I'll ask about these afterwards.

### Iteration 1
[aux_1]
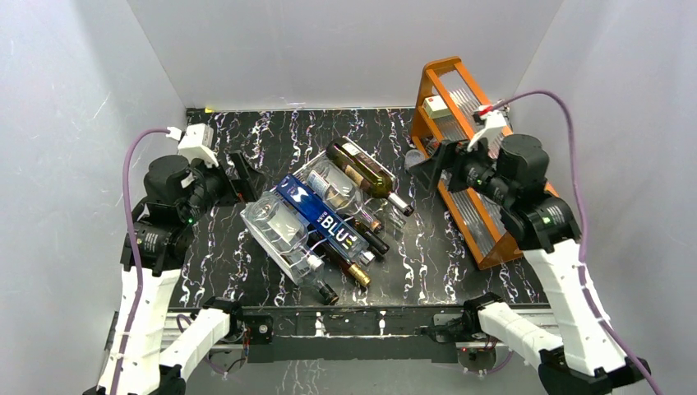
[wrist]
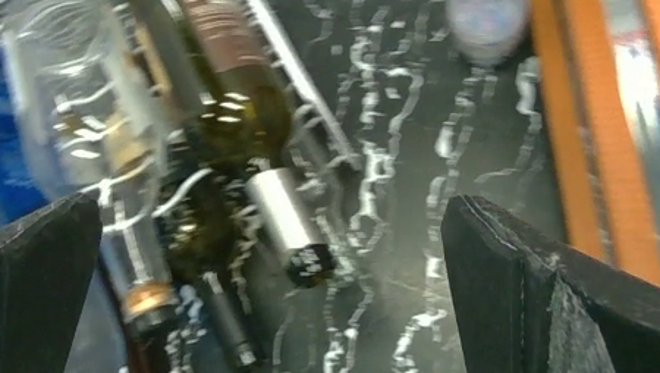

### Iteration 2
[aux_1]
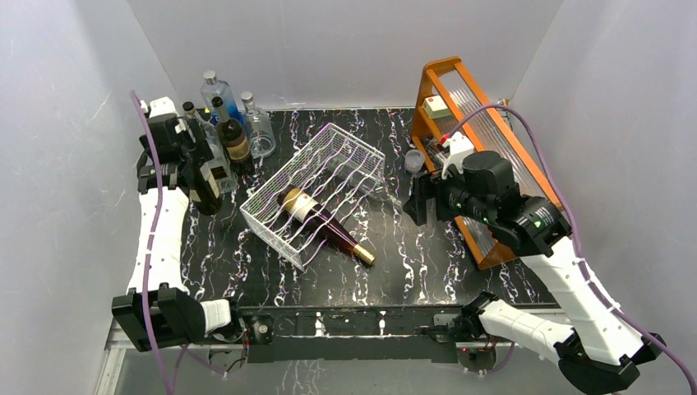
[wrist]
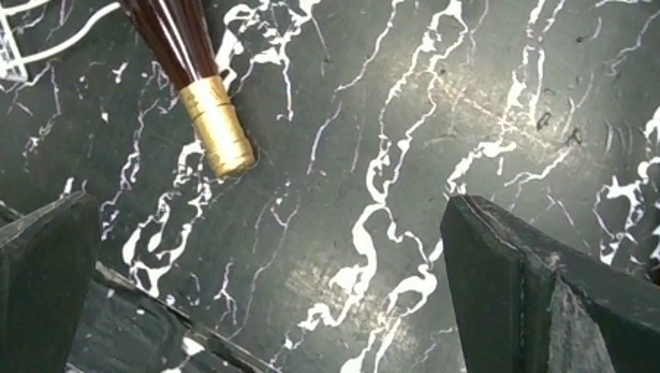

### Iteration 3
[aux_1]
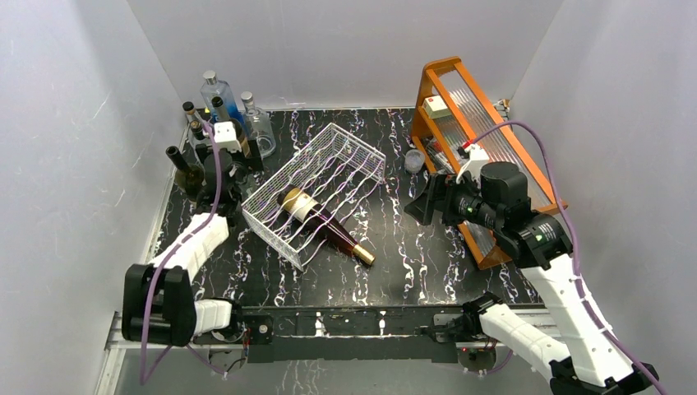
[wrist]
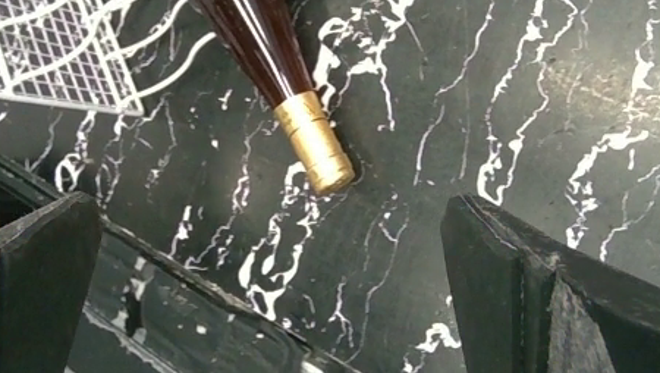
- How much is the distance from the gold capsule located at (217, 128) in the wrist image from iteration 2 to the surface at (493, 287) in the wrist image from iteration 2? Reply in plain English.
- My estimate is 31.1 cm.
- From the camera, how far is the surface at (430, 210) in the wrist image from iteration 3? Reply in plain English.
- Close to 41.2 cm.
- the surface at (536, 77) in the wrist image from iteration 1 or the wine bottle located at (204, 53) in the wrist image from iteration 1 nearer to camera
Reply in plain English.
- It looks like the wine bottle located at (204, 53) in the wrist image from iteration 1 is nearer.
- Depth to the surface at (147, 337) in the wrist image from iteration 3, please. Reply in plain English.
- Roughly 50.7 cm from the viewpoint.
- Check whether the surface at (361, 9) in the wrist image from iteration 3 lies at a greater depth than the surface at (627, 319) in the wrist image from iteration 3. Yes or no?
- yes
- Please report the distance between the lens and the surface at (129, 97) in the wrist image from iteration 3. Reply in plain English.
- It's 49.0 cm away.
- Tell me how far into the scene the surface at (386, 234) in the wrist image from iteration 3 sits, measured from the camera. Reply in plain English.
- 42.4 cm, roughly.
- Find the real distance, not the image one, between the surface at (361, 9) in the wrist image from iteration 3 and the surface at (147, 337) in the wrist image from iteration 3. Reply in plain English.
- Roughly 30.2 cm in a straight line.
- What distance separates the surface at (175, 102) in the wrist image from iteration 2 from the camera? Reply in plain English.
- About 45.3 cm.
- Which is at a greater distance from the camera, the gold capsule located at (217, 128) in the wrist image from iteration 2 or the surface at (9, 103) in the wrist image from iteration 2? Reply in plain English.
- I'd go with the surface at (9, 103) in the wrist image from iteration 2.
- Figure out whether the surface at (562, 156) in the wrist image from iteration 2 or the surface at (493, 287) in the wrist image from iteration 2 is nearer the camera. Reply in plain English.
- Closer: the surface at (493, 287) in the wrist image from iteration 2
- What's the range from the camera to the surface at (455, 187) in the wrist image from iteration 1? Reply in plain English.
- About 51.0 cm.
